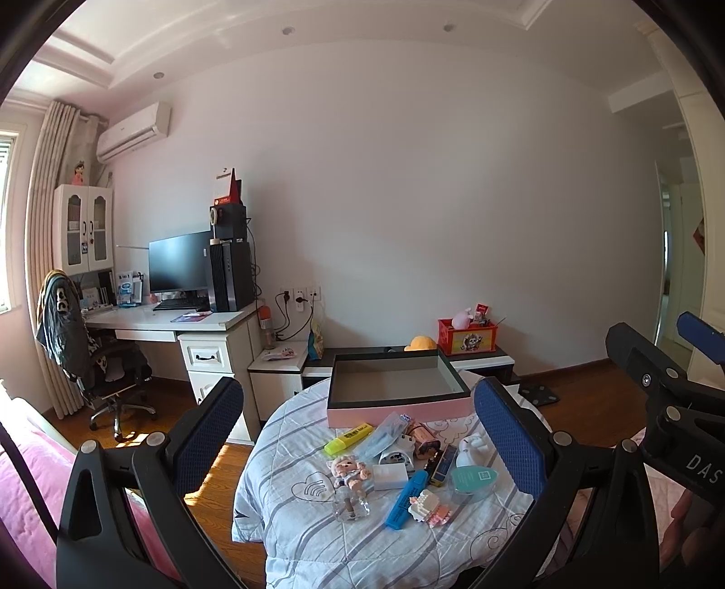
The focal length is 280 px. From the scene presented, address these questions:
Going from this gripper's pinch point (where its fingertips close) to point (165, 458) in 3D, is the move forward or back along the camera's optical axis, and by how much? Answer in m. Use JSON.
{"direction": "back", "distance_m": 0.073}

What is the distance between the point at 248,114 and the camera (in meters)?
1.51

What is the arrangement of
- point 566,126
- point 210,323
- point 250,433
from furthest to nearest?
point 566,126 > point 250,433 > point 210,323

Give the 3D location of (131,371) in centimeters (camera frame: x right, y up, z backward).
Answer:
(-145.5, -47.1, -132.1)

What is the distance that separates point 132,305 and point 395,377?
82.00 inches

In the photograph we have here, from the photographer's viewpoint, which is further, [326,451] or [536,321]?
[536,321]

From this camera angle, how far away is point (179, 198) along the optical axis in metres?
1.62

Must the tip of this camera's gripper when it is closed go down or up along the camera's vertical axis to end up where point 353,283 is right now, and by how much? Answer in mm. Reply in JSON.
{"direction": "up", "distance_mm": 128}

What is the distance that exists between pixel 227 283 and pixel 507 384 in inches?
64.87

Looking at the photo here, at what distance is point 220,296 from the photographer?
1373mm

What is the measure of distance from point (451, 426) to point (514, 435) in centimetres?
47.1

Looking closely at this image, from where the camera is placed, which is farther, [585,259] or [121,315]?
[585,259]

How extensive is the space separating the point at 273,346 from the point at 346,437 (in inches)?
50.87

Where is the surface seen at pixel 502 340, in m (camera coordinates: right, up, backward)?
(1.023, -0.292, -1.754)

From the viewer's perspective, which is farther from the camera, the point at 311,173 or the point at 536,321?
the point at 536,321

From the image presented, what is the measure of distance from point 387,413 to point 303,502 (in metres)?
0.23

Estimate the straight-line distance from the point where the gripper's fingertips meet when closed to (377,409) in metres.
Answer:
0.40

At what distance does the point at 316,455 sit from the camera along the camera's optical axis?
41.7cm

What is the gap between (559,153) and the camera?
4.936 ft

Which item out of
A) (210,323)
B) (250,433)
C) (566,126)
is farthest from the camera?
(566,126)

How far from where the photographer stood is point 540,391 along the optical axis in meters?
1.64

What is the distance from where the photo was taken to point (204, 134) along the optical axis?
1.53 m

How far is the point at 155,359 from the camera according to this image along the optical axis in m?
1.87

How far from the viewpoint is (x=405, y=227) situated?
1.64m

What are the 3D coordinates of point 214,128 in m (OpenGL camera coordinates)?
(-1.016, 1.214, -1.529)

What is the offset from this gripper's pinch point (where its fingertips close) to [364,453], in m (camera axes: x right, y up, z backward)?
(0.014, -0.213, -0.268)

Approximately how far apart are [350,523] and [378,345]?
1.50m
